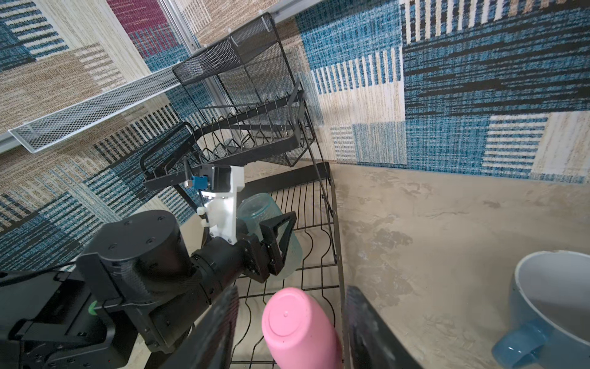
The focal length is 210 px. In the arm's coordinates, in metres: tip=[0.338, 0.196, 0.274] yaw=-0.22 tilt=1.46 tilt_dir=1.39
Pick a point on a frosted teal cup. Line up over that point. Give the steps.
Frosted teal cup: at (255, 207)
Spot straight below the gripper: below the picture
Offset right in the picture ~ -0.091 m
Offset up in the picture ~ 0.194 m
Picture right, in the arm's axes = (cos(yaw), sin(yaw)) = (cos(-0.22), sin(-0.22)) = (0.976, -0.218)
Picture up, in the arm's axes = (-sin(yaw), cos(yaw)) = (0.218, 0.976)
Move = offset right * picture right + offset up * picture up = -0.091 * (0.976, -0.218) + 0.194 * (0.218, 0.976) = (-0.047, 0.209) m
Goal = tip + move = (0.338, 0.196) + (-0.047, 0.209) = (0.291, 0.405) m
Length of the move = sqrt((-0.047)**2 + 0.209**2) = 0.214 m
Lined up before moving (within 0.02 m)? 0.214 >= 0.02, so no
